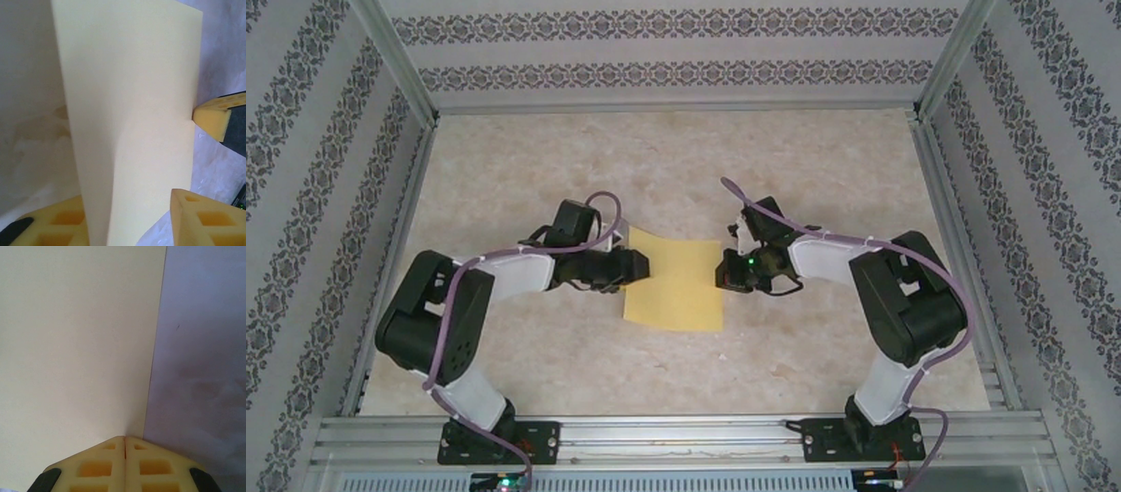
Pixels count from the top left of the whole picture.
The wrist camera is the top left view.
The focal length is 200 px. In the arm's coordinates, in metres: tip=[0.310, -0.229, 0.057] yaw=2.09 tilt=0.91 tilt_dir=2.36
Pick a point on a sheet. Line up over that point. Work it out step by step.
Sheet: at (133, 103)
Going straight down, the gripper lands at: (87, 171)
Gap right in the image ≈ 0.041 m
Gap up in the image ≈ 0.038 m
Image right, in the arm's axes = (cos(yaw), sin(yaw)) = (cos(2.09), sin(2.09)) = (-0.496, 0.868)
Image up, in the arm's axes = (-sin(yaw), cos(yaw)) = (-0.868, -0.496)
Move = gap right · image right + gap up · image up = 0.041 · (-0.496, 0.868) + 0.038 · (-0.868, -0.496) = (-0.053, 0.017) m
Goal = tip + move = (0.310, -0.229) + (-0.053, 0.017) = (0.257, -0.212) m
Length of the move = √((-0.053)² + 0.017²) = 0.056 m
Lined up already (within 0.02 m)? 0.056 ≥ 0.02, so no
